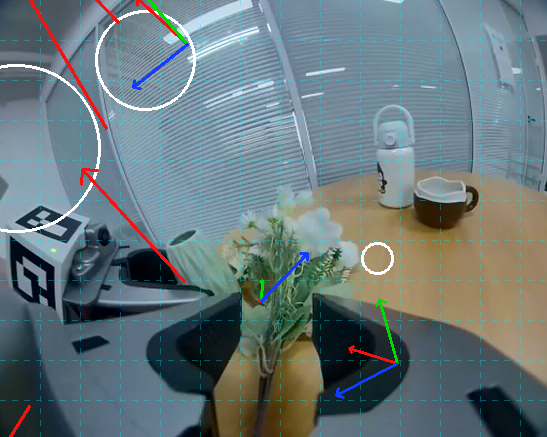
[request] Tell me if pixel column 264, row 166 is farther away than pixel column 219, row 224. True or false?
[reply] False
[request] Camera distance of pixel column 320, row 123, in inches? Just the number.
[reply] 24.9
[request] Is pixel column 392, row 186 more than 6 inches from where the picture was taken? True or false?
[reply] True
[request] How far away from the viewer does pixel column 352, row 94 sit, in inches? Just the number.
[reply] 22.0
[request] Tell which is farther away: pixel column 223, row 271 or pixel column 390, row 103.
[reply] pixel column 390, row 103
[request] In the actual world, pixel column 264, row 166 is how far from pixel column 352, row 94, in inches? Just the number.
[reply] 20.5
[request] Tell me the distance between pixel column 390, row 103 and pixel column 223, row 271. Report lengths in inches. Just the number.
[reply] 36.0
